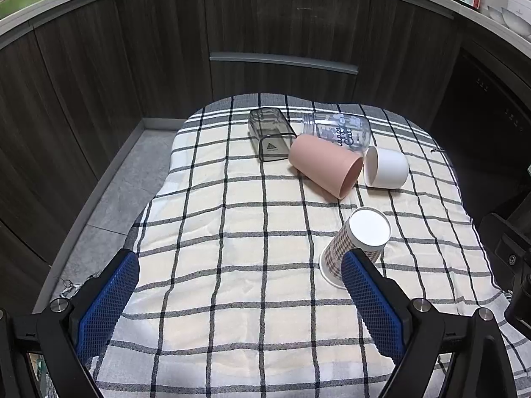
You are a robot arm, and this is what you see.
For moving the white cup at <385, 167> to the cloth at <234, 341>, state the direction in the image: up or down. down
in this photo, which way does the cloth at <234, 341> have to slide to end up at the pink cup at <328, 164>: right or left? right
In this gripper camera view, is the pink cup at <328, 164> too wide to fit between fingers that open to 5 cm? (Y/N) Y
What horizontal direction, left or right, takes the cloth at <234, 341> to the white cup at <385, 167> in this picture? right
